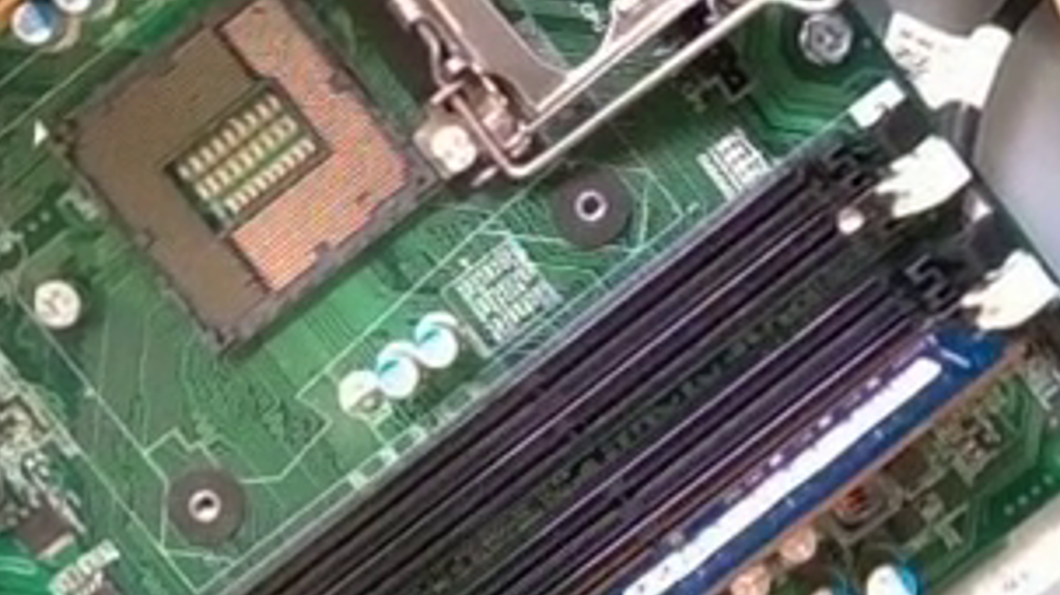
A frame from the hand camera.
Input: Is the processor socket less than 100 millimeters wide from edge to edge? (Y/N)
Output: Y
Input: left or right: which way should the processor socket move to be centred horizontally in the shot?
Output: right
